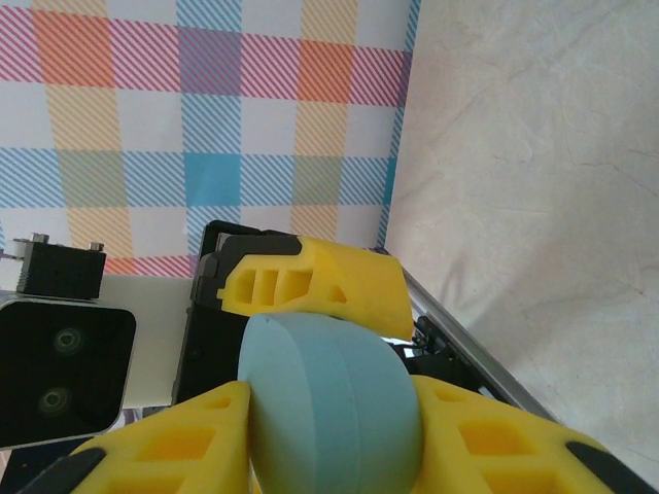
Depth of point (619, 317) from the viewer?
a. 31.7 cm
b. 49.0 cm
a
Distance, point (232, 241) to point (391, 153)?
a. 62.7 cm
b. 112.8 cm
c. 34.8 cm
a
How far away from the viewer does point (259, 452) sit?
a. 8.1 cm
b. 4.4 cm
a
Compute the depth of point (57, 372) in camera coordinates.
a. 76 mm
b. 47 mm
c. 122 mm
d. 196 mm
c
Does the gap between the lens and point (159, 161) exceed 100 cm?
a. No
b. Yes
a
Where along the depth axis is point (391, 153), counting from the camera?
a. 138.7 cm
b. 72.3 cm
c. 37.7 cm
b
